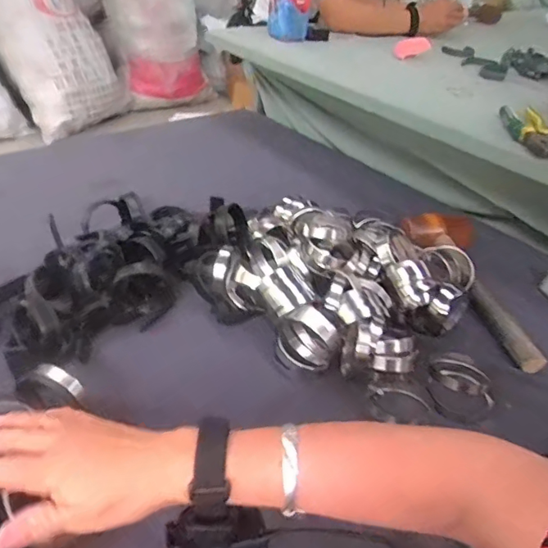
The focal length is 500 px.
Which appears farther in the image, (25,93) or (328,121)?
(25,93)

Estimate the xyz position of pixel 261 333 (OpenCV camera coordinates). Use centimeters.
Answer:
(-1.5, 7.3, 60.7)

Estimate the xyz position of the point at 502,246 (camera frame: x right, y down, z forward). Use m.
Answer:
(0.386, -0.046, 0.831)

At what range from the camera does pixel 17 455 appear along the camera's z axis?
13.65 inches

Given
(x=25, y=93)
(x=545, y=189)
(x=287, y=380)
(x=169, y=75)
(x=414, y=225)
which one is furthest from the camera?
(x=169, y=75)

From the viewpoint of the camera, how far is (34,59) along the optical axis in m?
1.937

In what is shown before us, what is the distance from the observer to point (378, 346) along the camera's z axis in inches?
21.30

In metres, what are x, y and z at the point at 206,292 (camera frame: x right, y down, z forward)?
(-0.085, 0.023, 0.625)

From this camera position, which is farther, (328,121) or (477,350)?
(328,121)

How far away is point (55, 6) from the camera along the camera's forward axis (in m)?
1.960

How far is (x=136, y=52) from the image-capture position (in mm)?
2265

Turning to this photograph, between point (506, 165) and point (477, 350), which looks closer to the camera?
point (477, 350)

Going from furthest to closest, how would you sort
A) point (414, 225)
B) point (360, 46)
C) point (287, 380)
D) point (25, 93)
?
point (25, 93) > point (360, 46) > point (414, 225) > point (287, 380)

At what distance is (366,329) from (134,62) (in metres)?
2.081

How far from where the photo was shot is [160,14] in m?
2.159

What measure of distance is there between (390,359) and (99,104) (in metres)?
1.980

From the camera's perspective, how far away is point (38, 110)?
2046 mm

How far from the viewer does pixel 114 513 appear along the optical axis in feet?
1.084

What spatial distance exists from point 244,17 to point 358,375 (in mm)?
1196

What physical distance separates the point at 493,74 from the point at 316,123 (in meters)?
0.368

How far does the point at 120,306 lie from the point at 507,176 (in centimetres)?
55.6

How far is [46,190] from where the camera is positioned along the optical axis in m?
0.896

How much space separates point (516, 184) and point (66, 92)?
188.2cm
